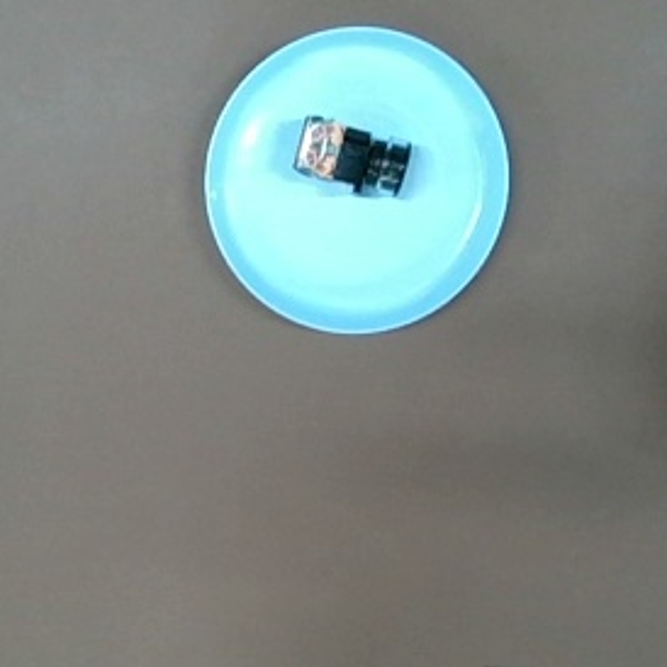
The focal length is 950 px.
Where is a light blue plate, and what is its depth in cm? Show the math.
Position in the image: (344, 261)
Opposite edges: (248, 287), (465, 70)
Size in pixels = sqrt((465 - 248)^2 + (287 - 70)^2) = 307 px
True size: about 18.6 cm
Distance from the camera = focal length * true size / size in pixels = 950 * 18.6 / 307 = 57.6 cm
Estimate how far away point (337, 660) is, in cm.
65.9
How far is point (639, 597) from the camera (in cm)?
63.8
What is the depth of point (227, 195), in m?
0.591
